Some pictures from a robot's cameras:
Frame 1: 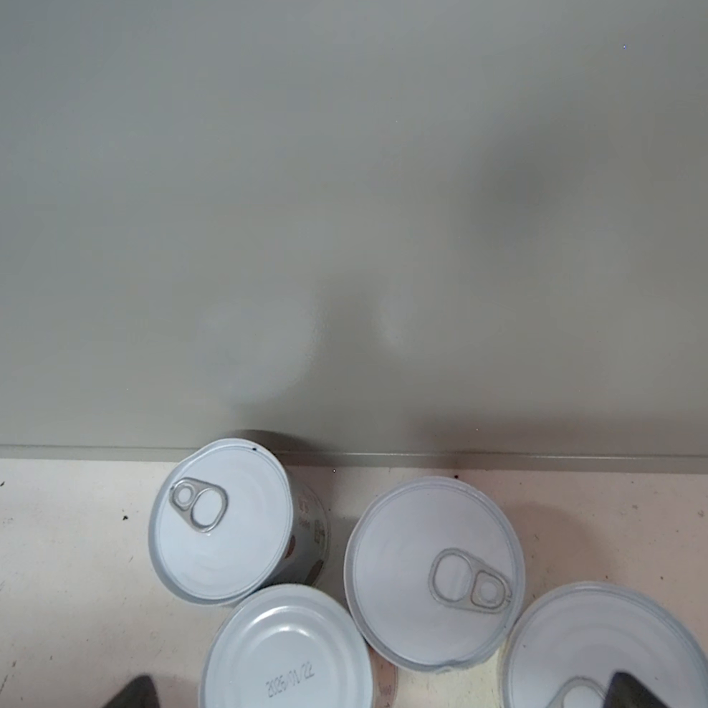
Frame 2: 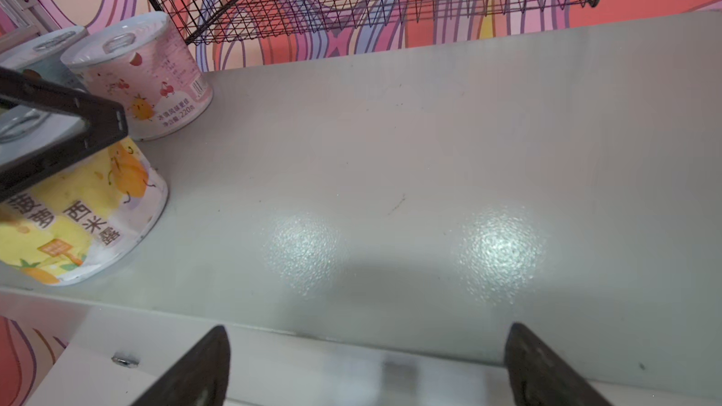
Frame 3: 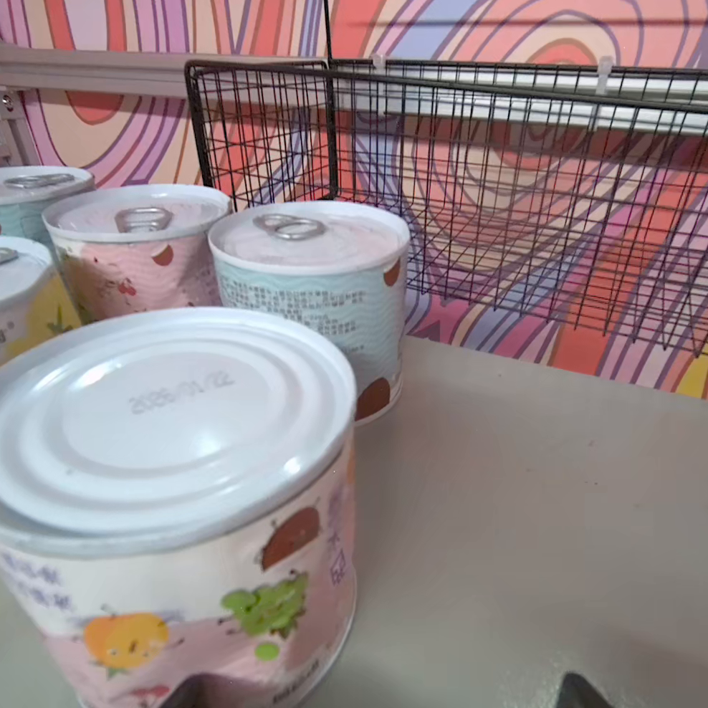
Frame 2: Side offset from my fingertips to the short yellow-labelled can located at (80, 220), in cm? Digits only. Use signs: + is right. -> -13.1
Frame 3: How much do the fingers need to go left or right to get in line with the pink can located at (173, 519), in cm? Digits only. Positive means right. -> -3.0
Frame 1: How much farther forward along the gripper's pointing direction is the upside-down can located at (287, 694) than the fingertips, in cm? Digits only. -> 6.9
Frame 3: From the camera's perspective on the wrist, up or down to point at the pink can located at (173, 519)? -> up
